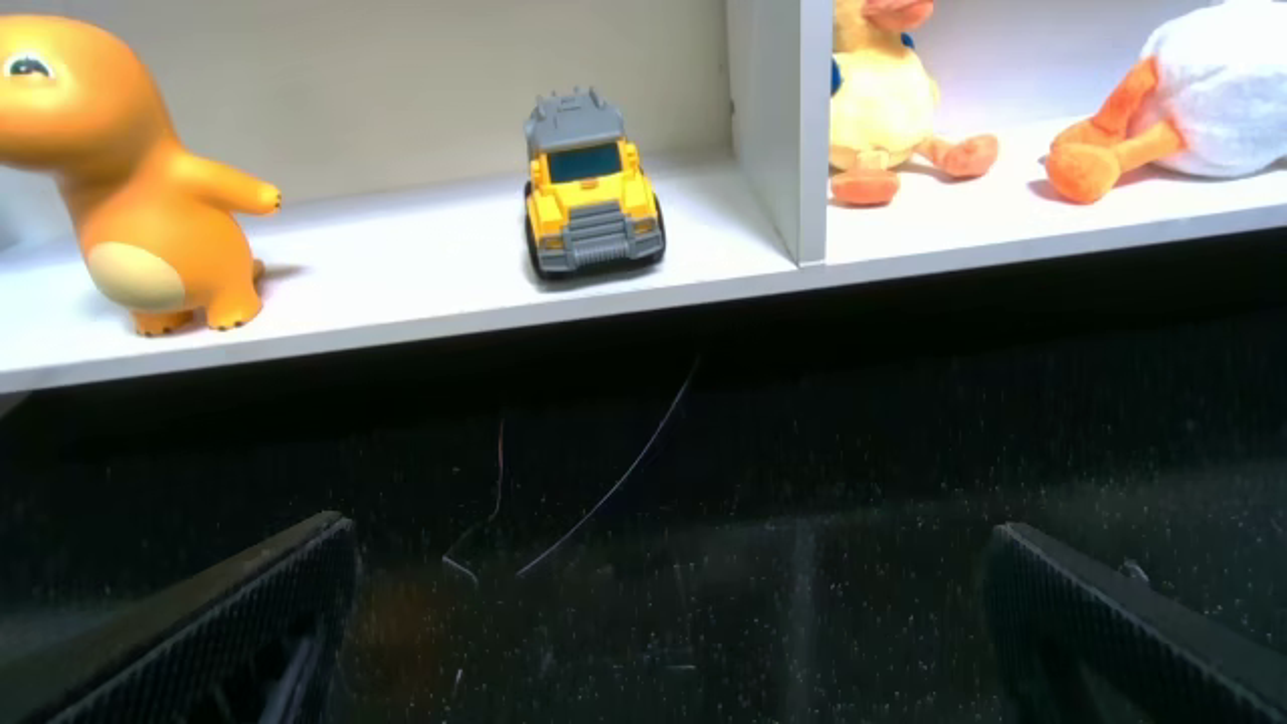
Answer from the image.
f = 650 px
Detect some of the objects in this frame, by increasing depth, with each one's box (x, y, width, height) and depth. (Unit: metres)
1. yellow toy truck: [525, 88, 141, 192]; 0.282 m
2. orange dinosaur figurine: [0, 16, 282, 320]; 0.284 m
3. white plush toy: [1046, 0, 241, 203]; 0.288 m
4. yellow plush duck: [831, 0, 166, 205]; 0.347 m

